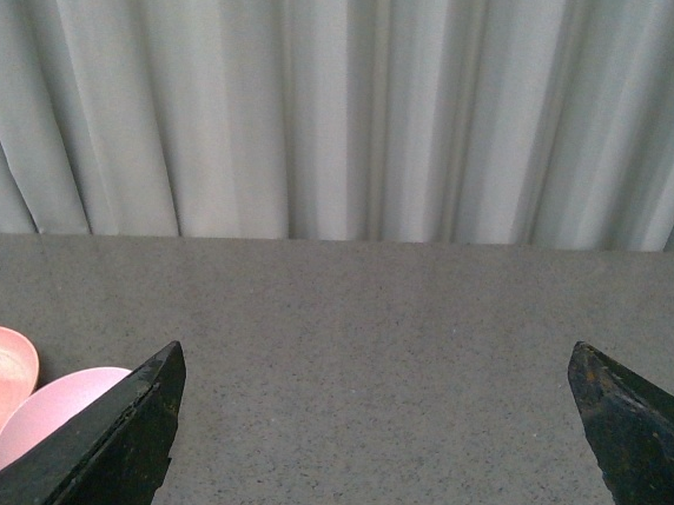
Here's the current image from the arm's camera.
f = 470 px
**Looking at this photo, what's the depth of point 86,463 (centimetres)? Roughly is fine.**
7 centimetres

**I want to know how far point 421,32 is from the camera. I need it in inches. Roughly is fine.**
24 inches

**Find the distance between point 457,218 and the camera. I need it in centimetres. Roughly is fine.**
76 centimetres

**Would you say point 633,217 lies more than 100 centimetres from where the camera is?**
no

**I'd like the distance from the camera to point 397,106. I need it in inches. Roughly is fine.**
26 inches

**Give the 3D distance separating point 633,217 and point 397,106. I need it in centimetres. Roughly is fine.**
41 centimetres

